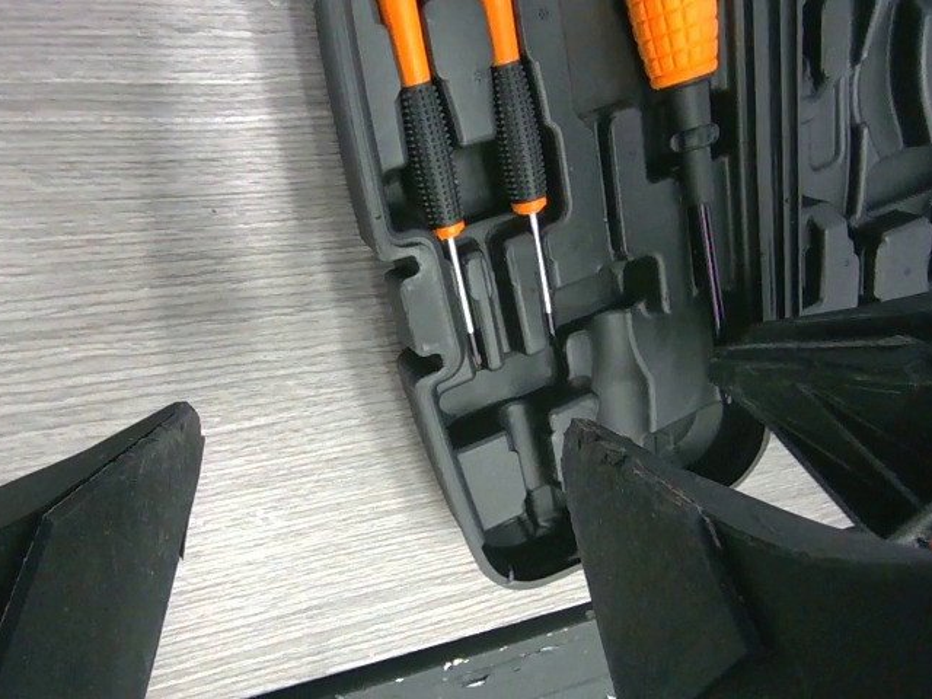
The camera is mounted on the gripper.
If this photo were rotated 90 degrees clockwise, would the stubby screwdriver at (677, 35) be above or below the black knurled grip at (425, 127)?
Below.
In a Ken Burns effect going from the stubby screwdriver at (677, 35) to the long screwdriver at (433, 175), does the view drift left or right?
Left.
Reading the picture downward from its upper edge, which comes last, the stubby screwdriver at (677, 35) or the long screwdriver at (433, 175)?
The long screwdriver.
